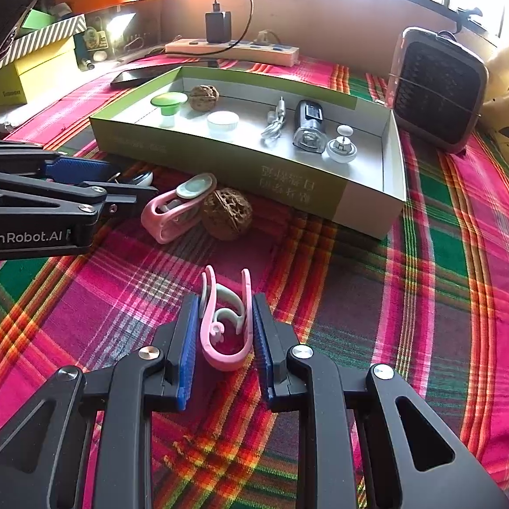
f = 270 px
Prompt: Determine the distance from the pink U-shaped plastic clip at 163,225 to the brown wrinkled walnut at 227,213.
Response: The estimated distance from the brown wrinkled walnut at 227,213 to the pink U-shaped plastic clip at 163,225 is 3.4cm.

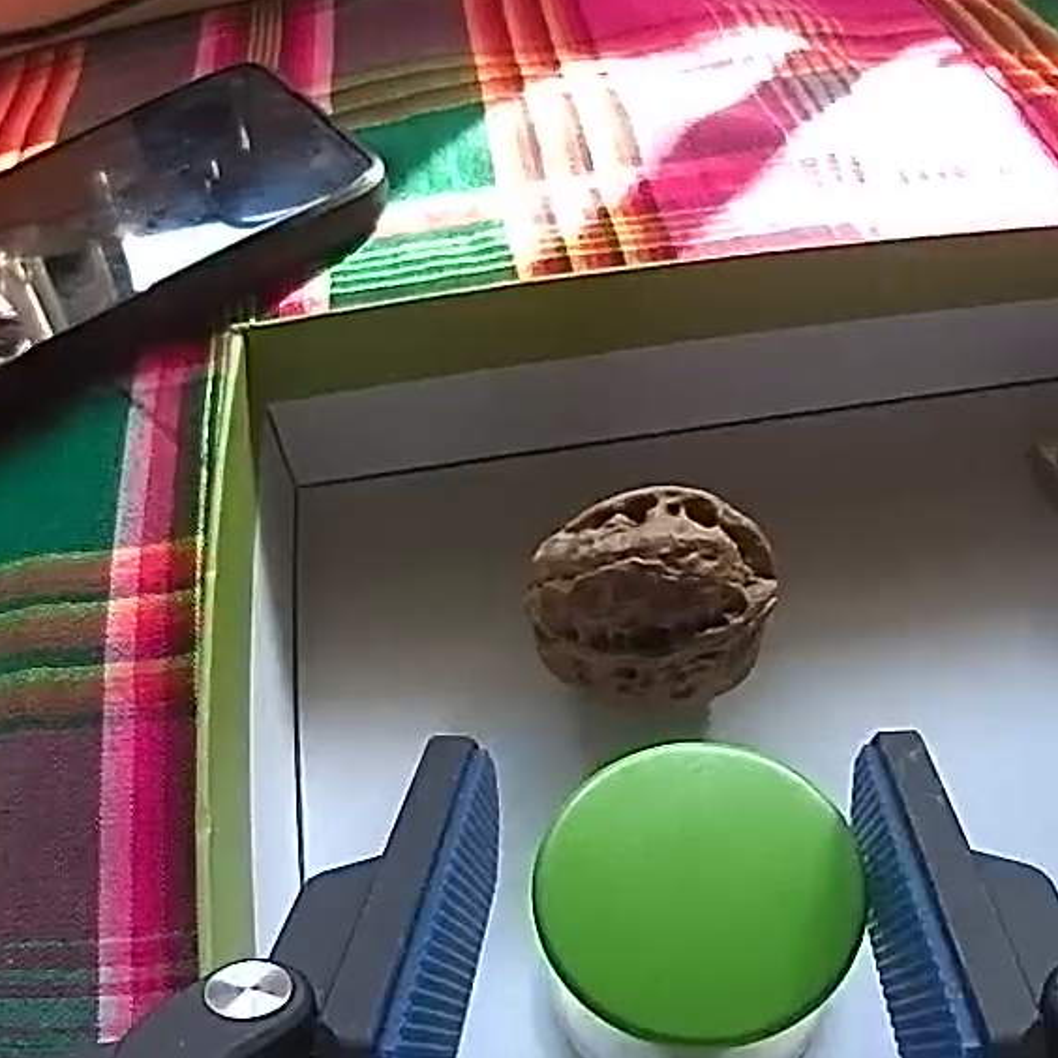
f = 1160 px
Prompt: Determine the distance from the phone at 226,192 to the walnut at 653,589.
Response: The estimated distance from the walnut at 653,589 to the phone at 226,192 is 13.7cm.

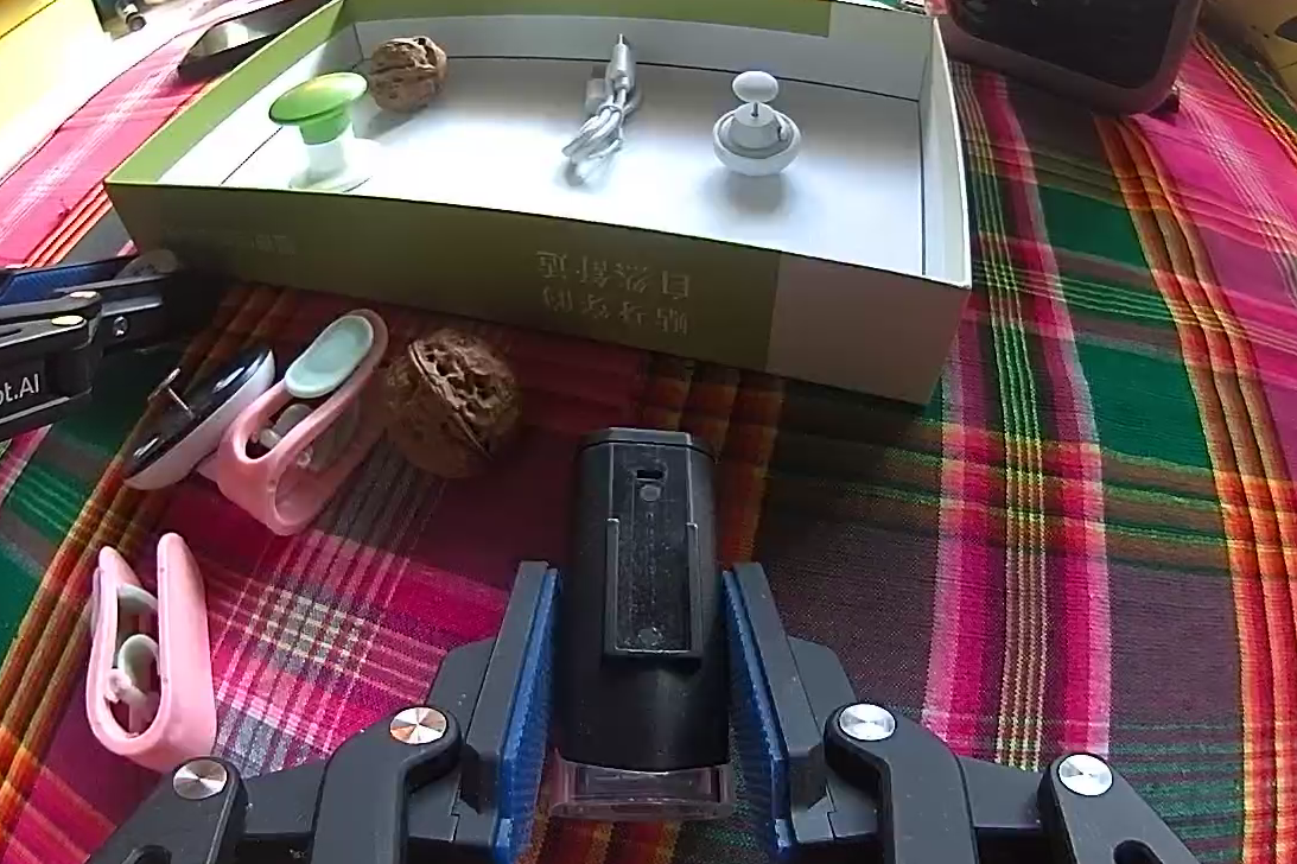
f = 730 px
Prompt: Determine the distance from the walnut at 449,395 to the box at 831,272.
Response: The estimated distance from the box at 831,272 to the walnut at 449,395 is 7.5cm.

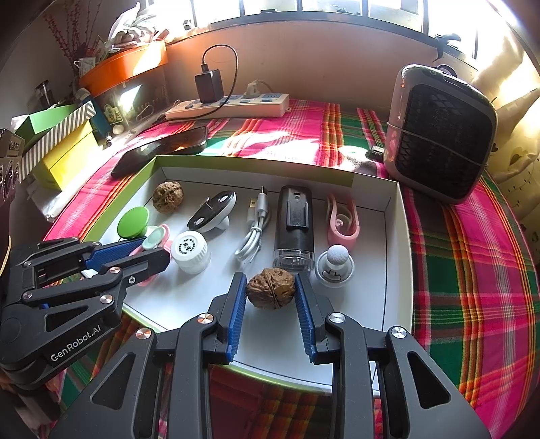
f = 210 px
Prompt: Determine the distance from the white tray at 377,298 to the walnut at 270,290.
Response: The estimated distance from the walnut at 270,290 to the white tray at 377,298 is 7.5cm.

